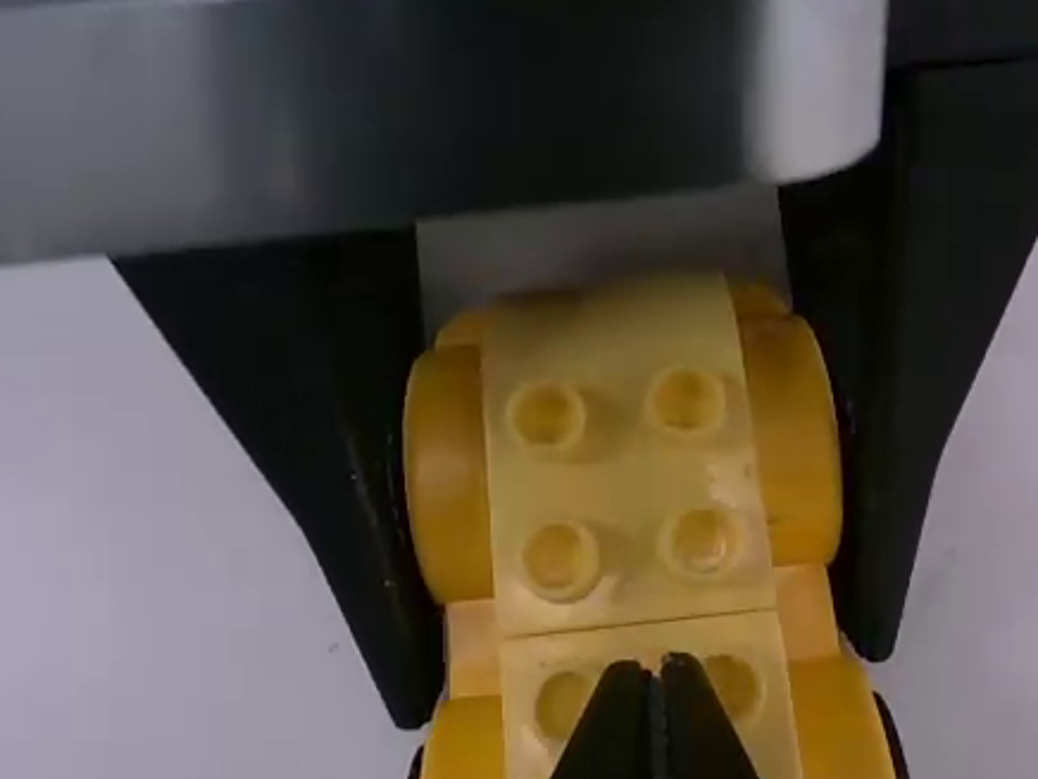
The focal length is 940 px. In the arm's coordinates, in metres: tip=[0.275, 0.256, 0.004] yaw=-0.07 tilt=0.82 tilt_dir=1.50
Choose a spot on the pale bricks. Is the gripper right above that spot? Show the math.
Pale bricks: pixel (622, 499)
Where the gripper would land: (653, 715)
Offset right in the image ≈ -0.003 m
Offset up in the image ≈ 0.022 m
Image right, in the arm's axes = (cos(yaw), sin(yaw)) = (cos(-0.07), sin(-0.07)) = (0.998, -0.070)
Image up, in the arm's axes = (-sin(yaw), cos(yaw)) = (0.070, 0.998)
Move = offset right × image right + offset up × image up = -0.003 × (0.998, -0.070) + 0.022 × (0.070, 0.998) = (-0.001, 0.022) m
Target = tip + move = (0.275, 0.256) + (-0.001, 0.022) = (0.274, 0.278) m
Length of the move = √((-0.001)² + 0.022²) = 0.022 m
Lined up (within 0.02 m)? 0.022 ≥ 0.02, so no
